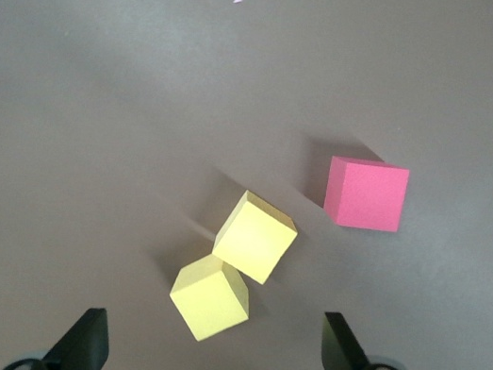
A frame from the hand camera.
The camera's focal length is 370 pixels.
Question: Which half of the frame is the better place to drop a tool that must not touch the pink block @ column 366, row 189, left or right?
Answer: left

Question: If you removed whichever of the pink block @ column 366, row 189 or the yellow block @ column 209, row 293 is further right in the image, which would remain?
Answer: the yellow block

